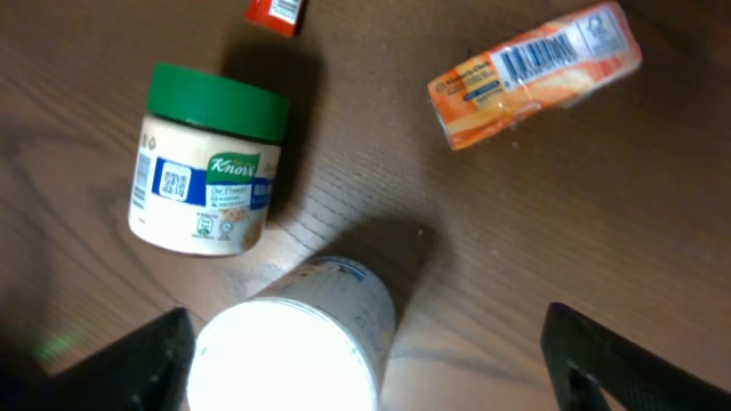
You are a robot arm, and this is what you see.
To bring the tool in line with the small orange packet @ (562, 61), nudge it right.
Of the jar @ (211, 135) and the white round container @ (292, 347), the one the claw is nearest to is the white round container.
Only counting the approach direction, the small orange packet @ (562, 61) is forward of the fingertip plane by 7.8 centimeters.
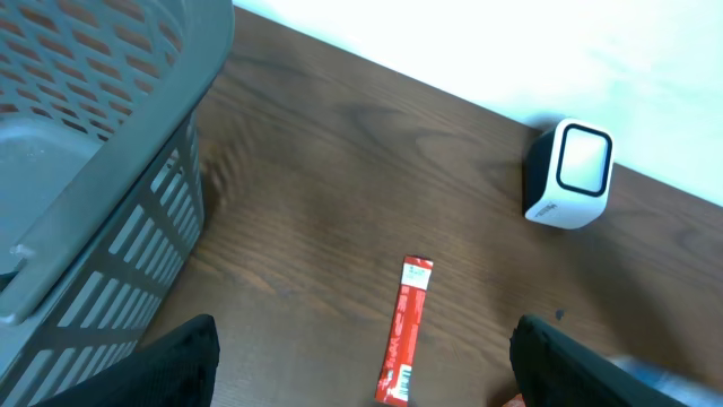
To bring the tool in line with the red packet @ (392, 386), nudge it right.
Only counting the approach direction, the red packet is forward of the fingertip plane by 18.7 centimeters.
